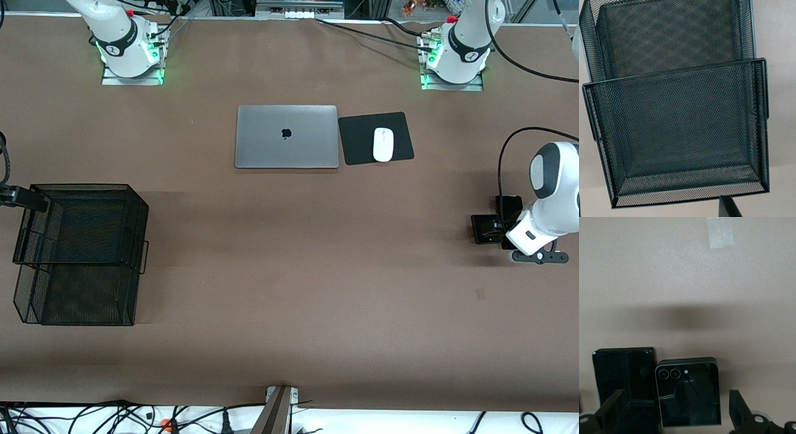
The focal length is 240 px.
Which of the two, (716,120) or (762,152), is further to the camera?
(716,120)

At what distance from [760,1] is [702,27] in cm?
11.6

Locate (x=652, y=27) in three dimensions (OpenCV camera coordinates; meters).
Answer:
(-0.067, -0.153, 0.445)

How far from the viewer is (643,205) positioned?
1.156 ft

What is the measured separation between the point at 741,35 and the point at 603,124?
10.74 inches

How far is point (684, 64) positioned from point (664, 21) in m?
0.089

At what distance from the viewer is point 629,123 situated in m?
0.480

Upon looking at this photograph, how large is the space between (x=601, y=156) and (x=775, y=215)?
41.6cm

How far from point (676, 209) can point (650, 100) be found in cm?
25.8

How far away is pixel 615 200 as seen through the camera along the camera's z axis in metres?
0.357

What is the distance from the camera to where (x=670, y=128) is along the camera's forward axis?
484mm

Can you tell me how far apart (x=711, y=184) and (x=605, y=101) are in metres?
0.217

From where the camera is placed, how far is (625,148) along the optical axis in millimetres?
482

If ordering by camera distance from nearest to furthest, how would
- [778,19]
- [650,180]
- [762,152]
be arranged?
[762,152], [650,180], [778,19]

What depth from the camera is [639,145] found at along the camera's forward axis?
490 mm

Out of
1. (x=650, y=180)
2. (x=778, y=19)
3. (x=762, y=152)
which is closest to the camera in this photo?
(x=762, y=152)

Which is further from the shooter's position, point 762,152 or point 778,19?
point 778,19

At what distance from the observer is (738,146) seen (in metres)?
0.494

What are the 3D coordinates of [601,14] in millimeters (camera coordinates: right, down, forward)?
(-157, -171, 423)

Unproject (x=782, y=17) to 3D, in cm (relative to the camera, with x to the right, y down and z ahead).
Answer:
(17.4, -16.8, 45.5)

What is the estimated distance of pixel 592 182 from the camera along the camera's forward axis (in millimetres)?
510

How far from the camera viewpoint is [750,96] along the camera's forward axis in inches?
15.30

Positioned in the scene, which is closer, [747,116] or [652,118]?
[747,116]
